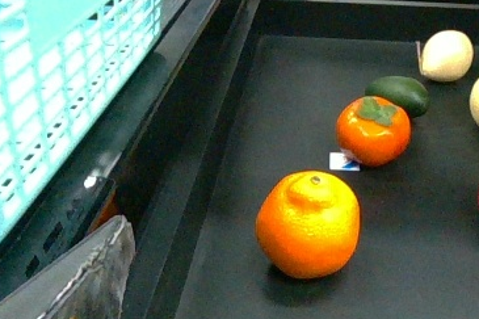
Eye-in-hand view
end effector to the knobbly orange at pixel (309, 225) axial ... 28.4cm
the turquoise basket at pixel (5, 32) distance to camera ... 26.4cm
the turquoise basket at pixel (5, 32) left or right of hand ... left
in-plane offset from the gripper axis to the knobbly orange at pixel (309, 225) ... right: 0.6cm, down: 23.8cm
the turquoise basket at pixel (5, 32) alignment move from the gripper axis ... left: 15.5cm, down: 2.0cm
